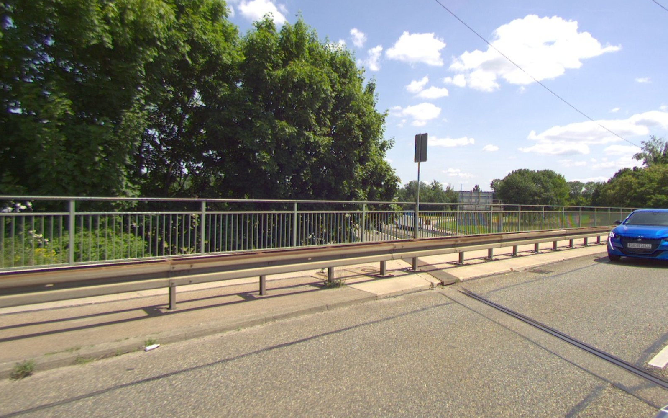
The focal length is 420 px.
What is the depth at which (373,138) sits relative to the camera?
16.6m

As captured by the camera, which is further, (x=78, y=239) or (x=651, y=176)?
(x=651, y=176)

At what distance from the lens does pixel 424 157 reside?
1358cm

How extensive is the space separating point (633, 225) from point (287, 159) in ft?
31.9

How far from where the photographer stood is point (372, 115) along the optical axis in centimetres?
1325

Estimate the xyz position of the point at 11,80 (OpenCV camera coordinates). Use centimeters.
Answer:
(-707, -270, 914)

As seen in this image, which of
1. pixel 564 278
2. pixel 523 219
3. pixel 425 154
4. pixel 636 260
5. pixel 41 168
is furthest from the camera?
pixel 523 219

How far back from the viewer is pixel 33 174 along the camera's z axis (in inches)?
379

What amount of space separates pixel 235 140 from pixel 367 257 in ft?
28.2

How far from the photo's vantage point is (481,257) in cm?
1037

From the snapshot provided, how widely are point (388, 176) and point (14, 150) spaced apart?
11379mm

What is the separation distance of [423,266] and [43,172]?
28.3ft

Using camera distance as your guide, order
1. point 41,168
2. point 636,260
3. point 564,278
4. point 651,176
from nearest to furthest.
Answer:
point 564,278 → point 41,168 → point 636,260 → point 651,176

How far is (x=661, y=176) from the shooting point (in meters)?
61.7

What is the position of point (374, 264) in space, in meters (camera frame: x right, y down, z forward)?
(0.90, 1.15, 9.09)

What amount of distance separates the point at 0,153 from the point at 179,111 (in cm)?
643

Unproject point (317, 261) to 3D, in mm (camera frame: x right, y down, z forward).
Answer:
(-256, 789, 6463)

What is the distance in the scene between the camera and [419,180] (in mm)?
13639

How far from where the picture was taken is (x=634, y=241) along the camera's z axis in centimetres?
1071

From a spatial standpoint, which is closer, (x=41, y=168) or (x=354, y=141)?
(x=41, y=168)

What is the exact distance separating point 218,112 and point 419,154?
21.5 feet

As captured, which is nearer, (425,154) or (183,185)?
(425,154)

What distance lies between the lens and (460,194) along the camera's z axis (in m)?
53.4
